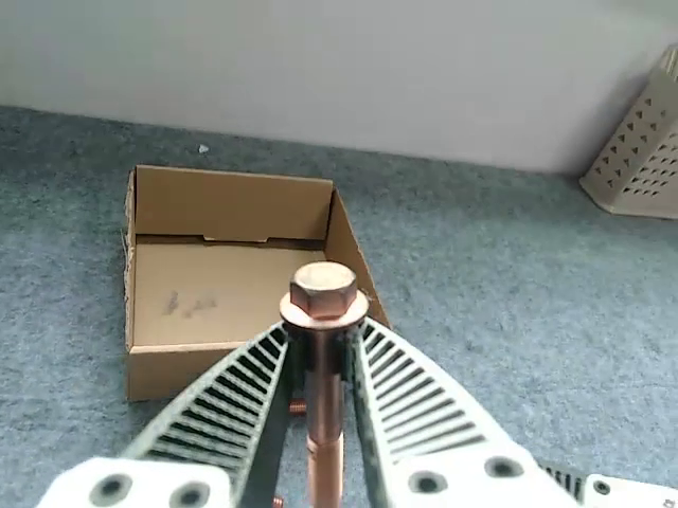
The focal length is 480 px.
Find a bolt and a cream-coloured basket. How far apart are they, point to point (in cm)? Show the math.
Bolt: pixel (323, 286), depth ≈ 10.7 cm
Cream-coloured basket: pixel (631, 179), depth ≈ 57.5 cm
Difference in the image plane ≈ 36.7 cm
Depth difference = 57.5 − 10.7 = 46.8 cm
Total distance = √(difference in the image plane² + depth difference²) = √(36.7² + 46.8²) = 59.5 cm
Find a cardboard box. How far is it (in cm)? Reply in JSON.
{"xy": [217, 240], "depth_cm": 37.4}
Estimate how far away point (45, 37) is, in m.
0.39
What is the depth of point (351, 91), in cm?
48.9
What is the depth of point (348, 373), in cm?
11.3
